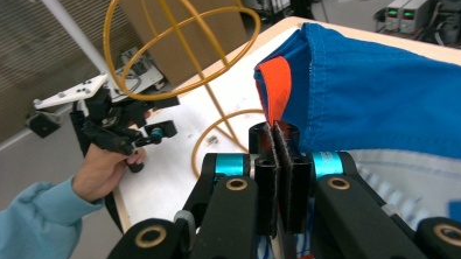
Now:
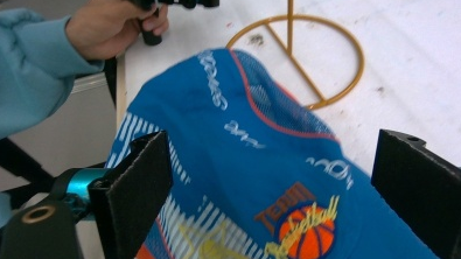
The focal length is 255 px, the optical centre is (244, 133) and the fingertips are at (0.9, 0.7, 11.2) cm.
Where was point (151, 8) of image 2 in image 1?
[132, 152]
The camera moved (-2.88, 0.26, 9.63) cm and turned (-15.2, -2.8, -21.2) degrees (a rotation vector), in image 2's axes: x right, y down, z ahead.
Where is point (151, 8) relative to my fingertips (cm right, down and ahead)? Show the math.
Match in image 1: (132, 152)
Lens distortion: small
With the camera's turn undone = (132, 152) rotated by (15.2, 2.8, 21.2) degrees = (156, 45)
Disparity in y = 45 - 8 = 37 px
Pixels from centre = 45 - 133 = -88 px
Depth = (focal length * move down - pixels from centre * move ahead) / disparity = (255 * 0.26 - (-88) * 9.63) / 37 = (66.3 - (-847.44)) / 37 = 913.74 / 37 = 24.7 cm
Right of the camera ~ -9.2 cm
Down from the camera ~ -12.2 cm
From the fingertips = (right, down, depth) - fingertips = (-9.2, -12.2, 24.7) - (0.9, 0.7, 11.2) = (-10.1, -12.9, 13.5) cm
Between the fingers? no
